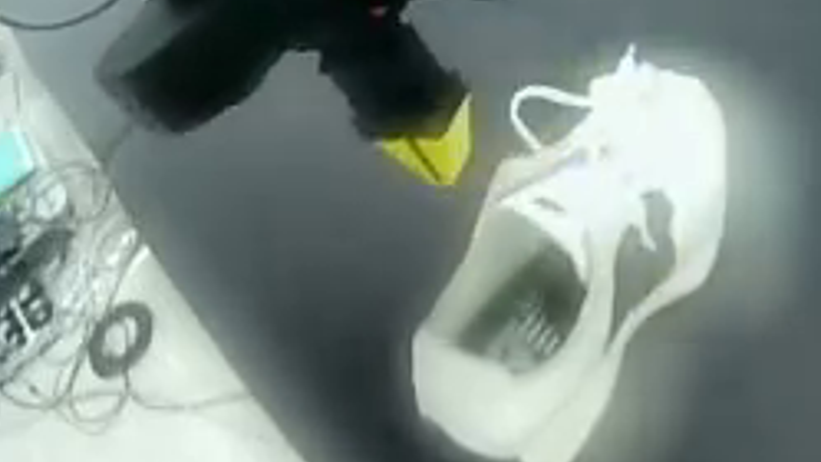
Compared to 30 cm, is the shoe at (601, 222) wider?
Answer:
no
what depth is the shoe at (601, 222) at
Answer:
about 33.2 cm
